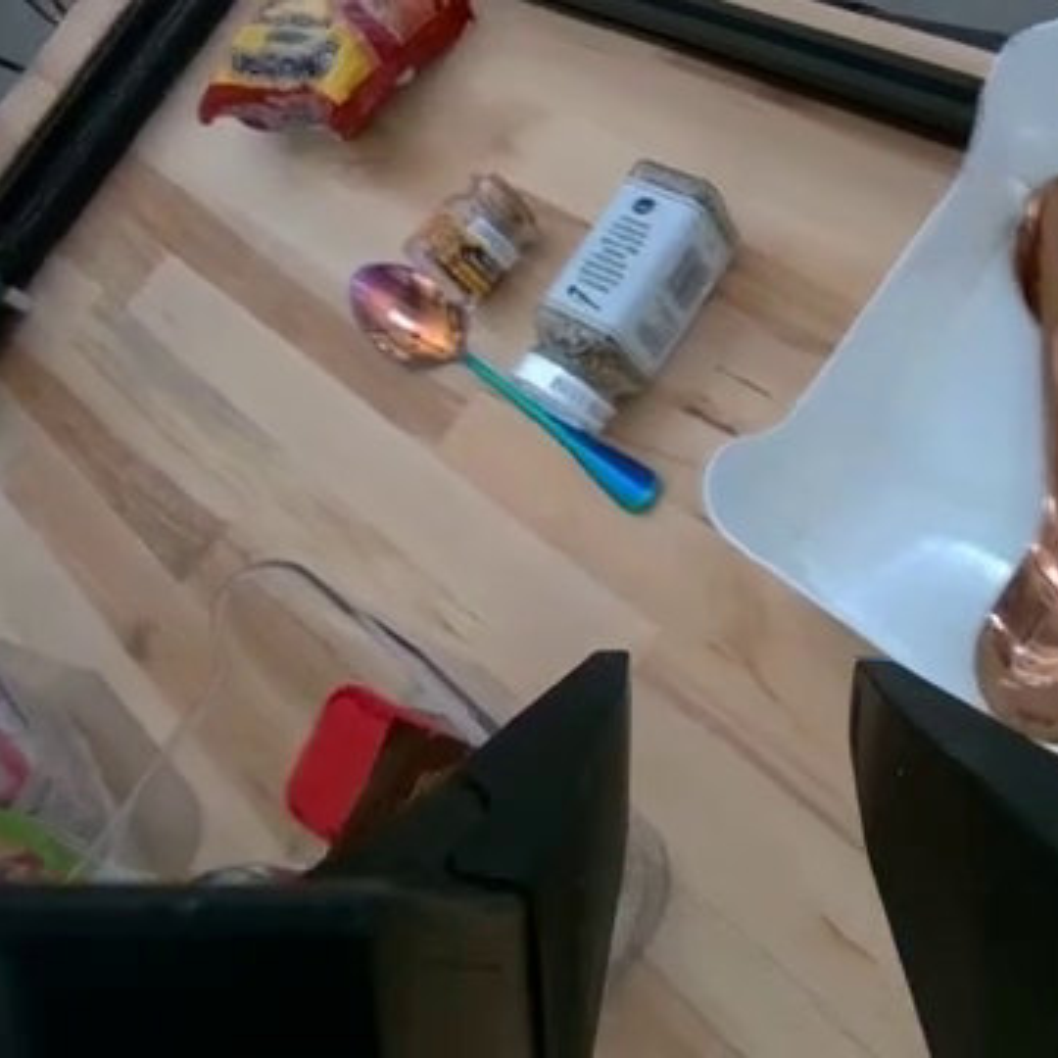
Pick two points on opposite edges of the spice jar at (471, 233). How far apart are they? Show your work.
Actual size ≈ 4.3 cm
Edges: (442, 204), (510, 272)
Apparent size = √((510 - 442)² + (272 - 204)²) = 96 px
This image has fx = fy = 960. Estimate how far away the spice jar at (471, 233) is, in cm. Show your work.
Depth = focal length · actual size / apparent size = 960 · 4.3 / 96 = 43.0 cm
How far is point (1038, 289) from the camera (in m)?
0.339
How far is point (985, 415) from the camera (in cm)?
34.5
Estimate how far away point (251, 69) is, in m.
0.526
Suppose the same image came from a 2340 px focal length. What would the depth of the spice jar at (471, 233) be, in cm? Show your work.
Depth = focal length · actual size / apparent size = 2340 · 4.3 / 96 = 104.8 cm
